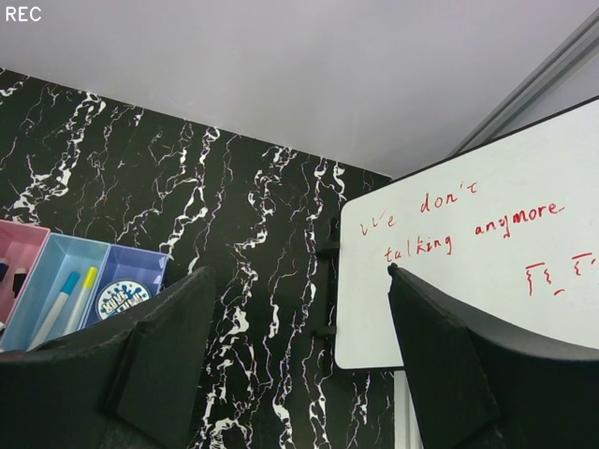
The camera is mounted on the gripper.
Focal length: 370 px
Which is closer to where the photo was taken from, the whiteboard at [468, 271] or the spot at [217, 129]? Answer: The whiteboard at [468, 271] is the nearer one.
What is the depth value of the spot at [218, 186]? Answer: Estimated at 0.647 m.
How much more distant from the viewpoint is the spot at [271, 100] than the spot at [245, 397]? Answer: It's 0.113 m deeper.
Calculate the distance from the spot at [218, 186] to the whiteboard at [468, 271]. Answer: 0.424 m or so.
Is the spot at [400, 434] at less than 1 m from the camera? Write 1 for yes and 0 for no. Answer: 1
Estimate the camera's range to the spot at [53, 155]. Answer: Estimated at 0.586 m.
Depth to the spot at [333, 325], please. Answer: That's 0.589 m.
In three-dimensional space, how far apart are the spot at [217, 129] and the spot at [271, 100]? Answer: About 0.137 m.
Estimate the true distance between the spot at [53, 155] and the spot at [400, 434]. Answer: It comes to 0.697 m.
